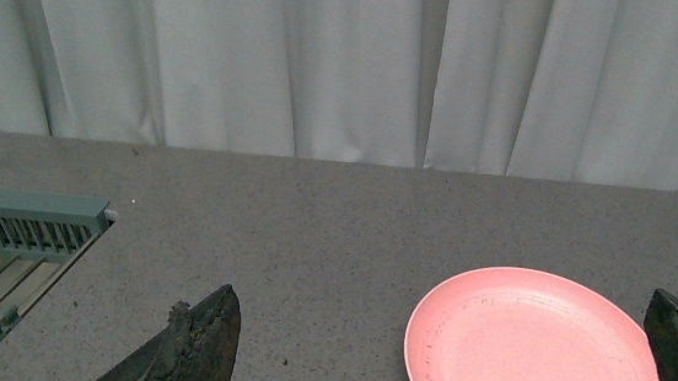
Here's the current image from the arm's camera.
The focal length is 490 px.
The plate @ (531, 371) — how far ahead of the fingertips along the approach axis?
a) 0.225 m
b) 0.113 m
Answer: a
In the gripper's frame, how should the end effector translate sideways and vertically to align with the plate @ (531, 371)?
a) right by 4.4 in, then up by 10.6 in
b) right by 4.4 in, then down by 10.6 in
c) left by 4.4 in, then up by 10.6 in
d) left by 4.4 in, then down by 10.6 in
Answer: b
